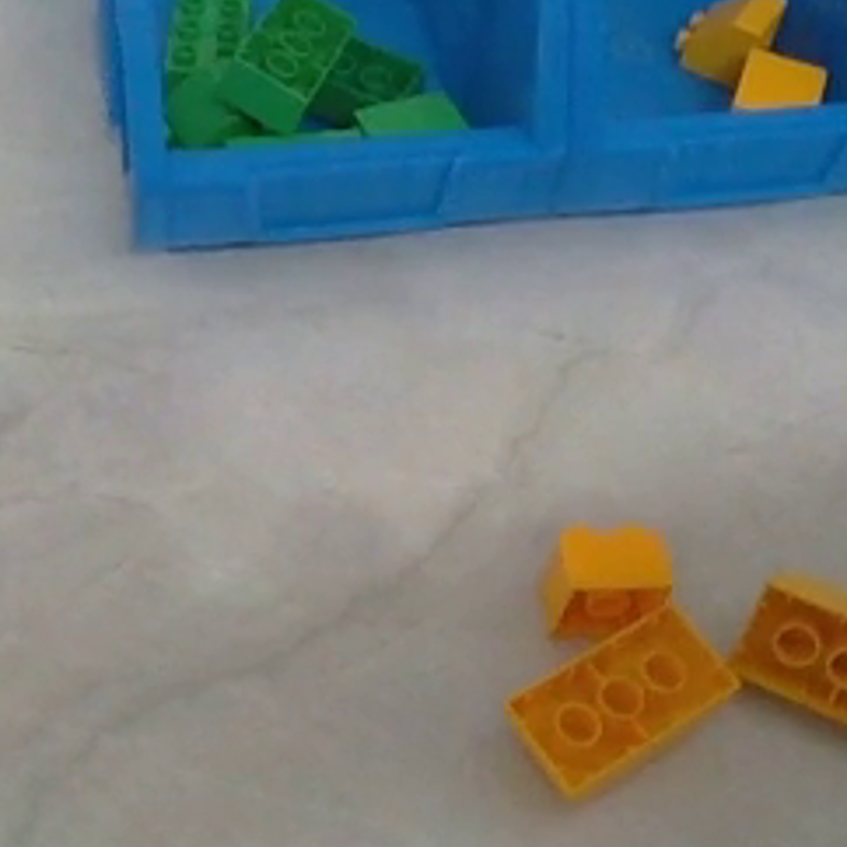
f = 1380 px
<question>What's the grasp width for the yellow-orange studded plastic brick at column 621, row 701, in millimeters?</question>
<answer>34</answer>
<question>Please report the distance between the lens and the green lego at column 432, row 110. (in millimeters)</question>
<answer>519</answer>
